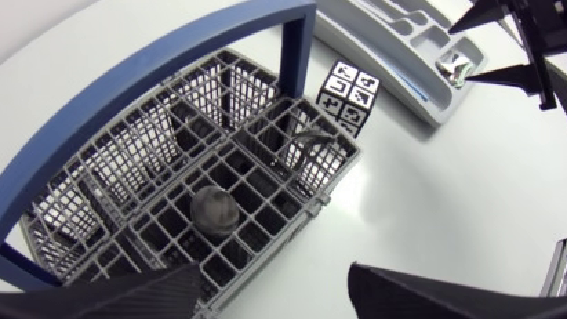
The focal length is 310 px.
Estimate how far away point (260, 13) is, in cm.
12.7
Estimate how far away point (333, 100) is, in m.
0.321
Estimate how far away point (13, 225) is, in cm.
8.7
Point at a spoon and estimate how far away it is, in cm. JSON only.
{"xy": [214, 211], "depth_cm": 17.1}
